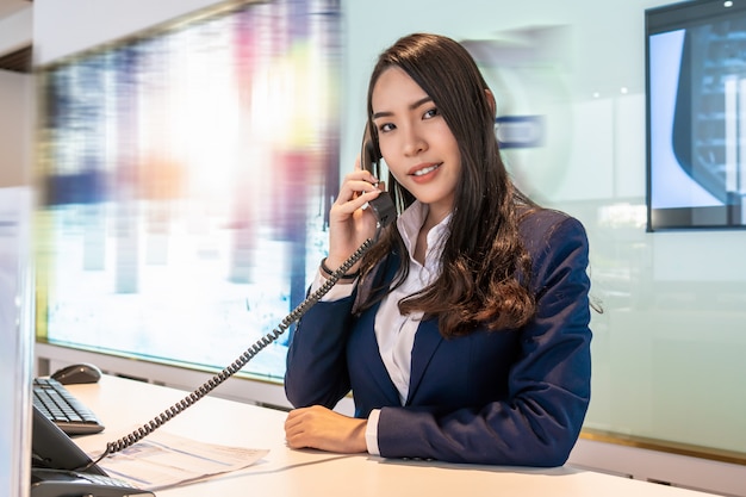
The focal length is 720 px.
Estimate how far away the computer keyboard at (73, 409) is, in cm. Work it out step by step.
Edge pixels: (35, 378), (96, 433)
True span ≈ 16.9 cm
Span in pixels = √((96 - 35)² + (433 - 378)²) = 82 px
Depth = focal length · true span / span in pixels = 720 · 16.9 / 82 = 148.4 cm
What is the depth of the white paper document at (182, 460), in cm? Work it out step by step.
Edge pixels: (98, 464), (267, 450)
True span ≈ 27.1 cm
Span in pixels = √((267 - 98)² + (464 - 450)²) = 170 px
Depth = focal length · true span / span in pixels = 720 · 27.1 / 170 = 114.8 cm
